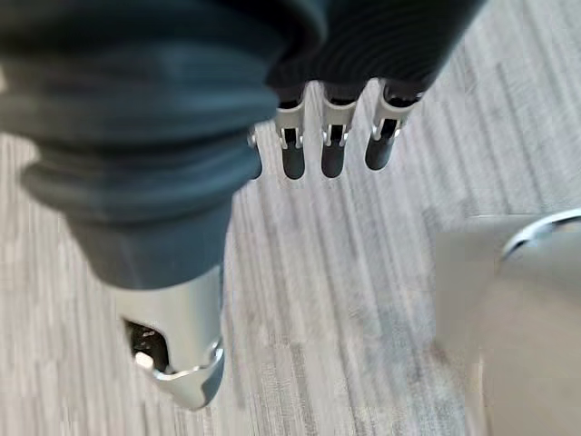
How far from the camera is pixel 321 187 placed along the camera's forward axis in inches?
25.00

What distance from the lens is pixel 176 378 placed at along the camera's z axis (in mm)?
73

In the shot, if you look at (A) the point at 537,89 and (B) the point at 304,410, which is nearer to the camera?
(A) the point at 537,89

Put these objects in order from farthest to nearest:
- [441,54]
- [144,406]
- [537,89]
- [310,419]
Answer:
[144,406] → [310,419] → [537,89] → [441,54]

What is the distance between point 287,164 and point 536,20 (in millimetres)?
632

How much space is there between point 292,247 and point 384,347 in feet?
0.902

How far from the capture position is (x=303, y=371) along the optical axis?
63.6 centimetres

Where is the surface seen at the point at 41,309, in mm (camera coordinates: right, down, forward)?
(-960, 315, 1169)

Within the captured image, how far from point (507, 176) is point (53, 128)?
0.633m

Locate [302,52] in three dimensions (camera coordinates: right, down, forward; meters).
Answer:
(0.005, -0.034, 0.055)

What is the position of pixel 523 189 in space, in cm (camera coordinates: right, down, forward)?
(41.6, -7.2, 49.1)

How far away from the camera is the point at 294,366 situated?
2.114ft

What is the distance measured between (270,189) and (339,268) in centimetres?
24.7

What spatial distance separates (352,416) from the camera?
0.591m

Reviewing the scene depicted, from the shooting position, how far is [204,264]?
0.189ft

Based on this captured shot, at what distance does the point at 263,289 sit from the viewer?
683 mm

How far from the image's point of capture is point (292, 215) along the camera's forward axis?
662mm

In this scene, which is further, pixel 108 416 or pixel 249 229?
pixel 108 416

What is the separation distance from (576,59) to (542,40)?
62 millimetres

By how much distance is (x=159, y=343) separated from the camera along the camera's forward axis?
0.065 meters

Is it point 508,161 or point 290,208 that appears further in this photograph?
point 290,208

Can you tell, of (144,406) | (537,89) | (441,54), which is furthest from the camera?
(144,406)

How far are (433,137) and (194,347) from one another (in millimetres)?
608
